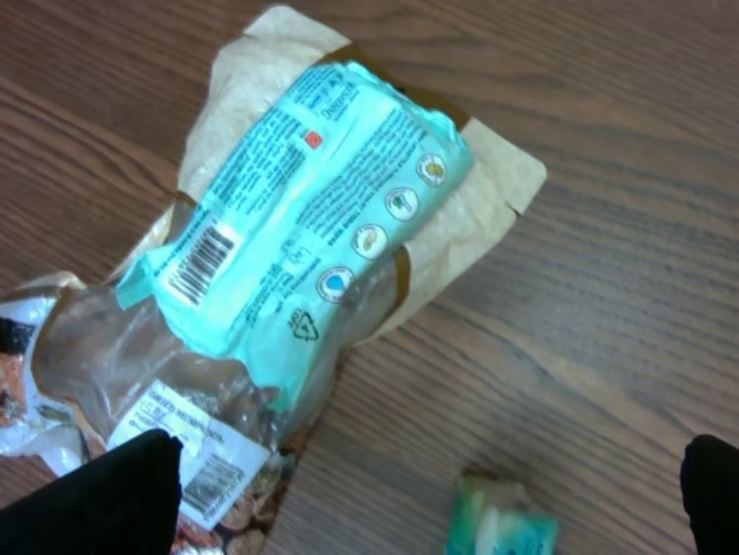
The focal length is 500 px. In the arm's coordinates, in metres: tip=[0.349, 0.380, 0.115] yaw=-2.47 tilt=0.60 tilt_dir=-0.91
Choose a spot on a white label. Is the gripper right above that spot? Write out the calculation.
White label: at (224, 460)
Spot straight below the gripper: (442, 404)
Error right in the image ≈ -0.080 m
Error up in the image ≈ -0.018 m
Image right, in the arm's axes = (cos(yaw), sin(yaw)) = (cos(-2.47), sin(-2.47)) = (-0.783, -0.622)
Image up, in the arm's axes = (-sin(yaw), cos(yaw)) = (0.622, -0.783)
Move = error right * image right + error up * image up = -0.080 * (-0.783, -0.622) + (-0.018) * (0.622, -0.783) = (0.051, 0.064) m
Goal = tip + move = (0.349, 0.380) + (0.051, 0.064) = (0.400, 0.444) m
Length of the move = sqrt(0.051^2 + 0.064^2) = 0.082 m
Lined up (within 0.02 m)? 0.082 >= 0.02, so no
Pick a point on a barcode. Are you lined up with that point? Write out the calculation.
Barcode: at (199, 264)
Spot straight below the gripper: (442, 404)
Error right in the image ≈ -0.080 m
Error up in the image ≈ 0.048 m
Image right, in the arm's axes = (cos(yaw), sin(yaw)) = (cos(-2.47), sin(-2.47)) = (-0.783, -0.622)
Image up, in the arm's axes = (-sin(yaw), cos(yaw)) = (0.622, -0.783)
Move = error right * image right + error up * image up = -0.080 * (-0.783, -0.622) + 0.048 * (0.622, -0.783) = (0.092, 0.012) m
Goal = tip + move = (0.349, 0.380) + (0.092, 0.012) = (0.441, 0.392) m
Length of the move = sqrt(0.092^2 + 0.012^2) = 0.093 m
Lined up (within 0.02 m)? 0.093 >= 0.02, so no
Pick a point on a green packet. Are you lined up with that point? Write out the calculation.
Green packet: at (344, 170)
Spot straight below the gripper: (442, 404)
Error right in the image ≈ -0.038 m
Error up in the image ≈ 0.087 m
Image right, in the arm's axes = (cos(yaw), sin(yaw)) = (cos(-2.47), sin(-2.47)) = (-0.783, -0.622)
Image up, in the arm's axes = (-sin(yaw), cos(yaw)) = (0.622, -0.783)
Move = error right * image right + error up * image up = -0.038 * (-0.783, -0.622) + 0.087 * (0.622, -0.783) = (0.084, -0.044) m
Goal = tip + move = (0.349, 0.380) + (0.084, -0.044) = (0.433, 0.336) m
Length of the move = sqrt(0.084^2 + (-0.044)^2) = 0.095 m
Lined up (within 0.02 m)? 0.095 >= 0.02, so no
